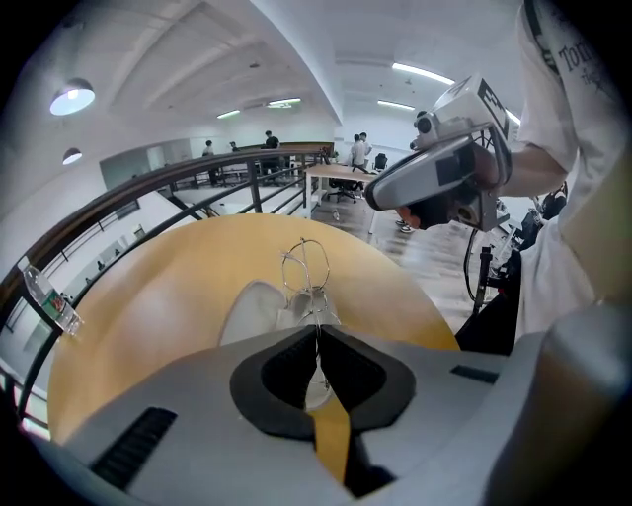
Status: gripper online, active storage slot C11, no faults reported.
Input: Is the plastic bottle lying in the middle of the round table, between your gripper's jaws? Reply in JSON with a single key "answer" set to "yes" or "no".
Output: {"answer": "no"}
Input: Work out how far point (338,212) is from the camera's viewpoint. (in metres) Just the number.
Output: 2.545
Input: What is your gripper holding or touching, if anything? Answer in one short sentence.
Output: The gripper has a thin wire-framed object, which looks like a pair of glasses, between its black jaws.
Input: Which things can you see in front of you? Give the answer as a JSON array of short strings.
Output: ["round wooden table", "plastic bottle", "dark railing", "thin wire-framed object", "pale grey object on the table", "handheld grey device", "person in a white shirt", "people in the background", "desk", "ceiling lights"]
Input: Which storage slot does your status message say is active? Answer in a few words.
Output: Slot C11
